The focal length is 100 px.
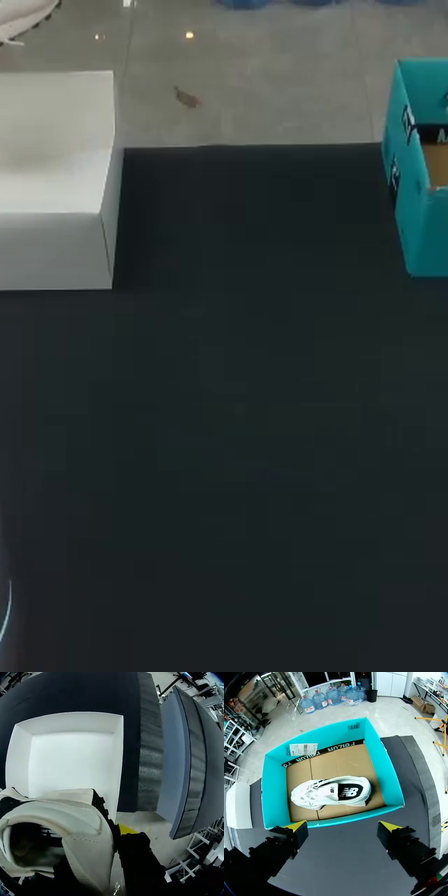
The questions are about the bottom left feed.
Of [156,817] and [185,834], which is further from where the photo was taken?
[156,817]

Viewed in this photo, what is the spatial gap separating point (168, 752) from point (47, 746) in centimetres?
59.4

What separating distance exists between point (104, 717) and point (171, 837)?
0.780m

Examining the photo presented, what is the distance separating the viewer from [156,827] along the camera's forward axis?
140.8cm

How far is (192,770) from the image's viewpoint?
1.520 ft

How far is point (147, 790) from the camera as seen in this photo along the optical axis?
41.7 cm

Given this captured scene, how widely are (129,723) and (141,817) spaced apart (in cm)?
126.9

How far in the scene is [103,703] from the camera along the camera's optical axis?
33.5cm

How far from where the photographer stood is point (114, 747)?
1.152ft

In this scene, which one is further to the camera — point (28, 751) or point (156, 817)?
point (156, 817)

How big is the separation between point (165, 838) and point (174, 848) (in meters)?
0.713

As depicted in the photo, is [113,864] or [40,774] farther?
[113,864]

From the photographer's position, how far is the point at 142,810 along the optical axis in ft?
1.398

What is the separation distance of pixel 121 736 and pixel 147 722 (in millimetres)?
268

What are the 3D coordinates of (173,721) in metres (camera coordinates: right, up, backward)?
(0.467, 0.474, -0.520)

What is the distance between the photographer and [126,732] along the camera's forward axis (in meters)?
0.369

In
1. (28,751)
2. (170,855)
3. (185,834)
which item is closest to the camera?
(28,751)

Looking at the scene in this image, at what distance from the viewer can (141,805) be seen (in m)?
0.421

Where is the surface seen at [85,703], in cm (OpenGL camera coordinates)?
(-11.6, 36.9, -32.3)

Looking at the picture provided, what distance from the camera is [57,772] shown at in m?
0.343

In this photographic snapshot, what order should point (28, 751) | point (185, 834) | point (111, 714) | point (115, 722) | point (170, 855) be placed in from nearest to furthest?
point (111, 714) → point (115, 722) → point (28, 751) → point (185, 834) → point (170, 855)

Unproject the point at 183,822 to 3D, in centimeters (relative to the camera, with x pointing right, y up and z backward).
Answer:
(49.2, -25.5, -50.5)

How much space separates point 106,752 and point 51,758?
222 millimetres
